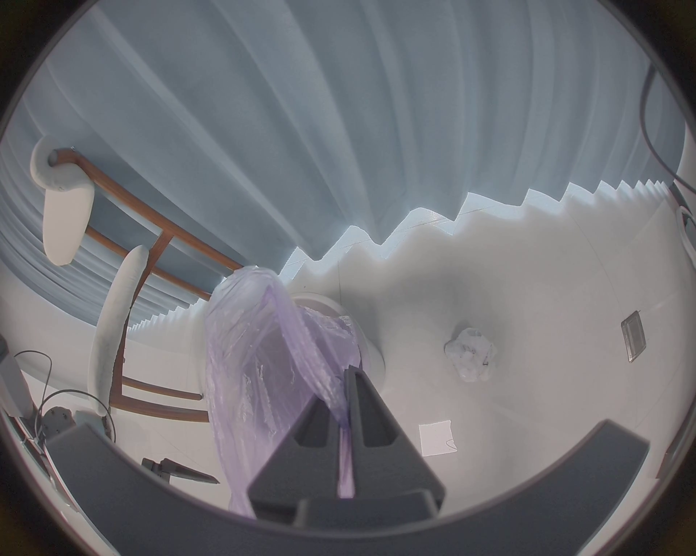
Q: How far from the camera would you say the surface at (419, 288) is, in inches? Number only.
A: 18.2
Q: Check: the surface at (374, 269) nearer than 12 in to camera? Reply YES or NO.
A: NO
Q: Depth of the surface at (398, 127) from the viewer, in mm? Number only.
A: 322
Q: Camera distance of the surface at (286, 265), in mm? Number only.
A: 682
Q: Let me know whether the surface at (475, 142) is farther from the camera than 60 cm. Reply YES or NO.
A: NO
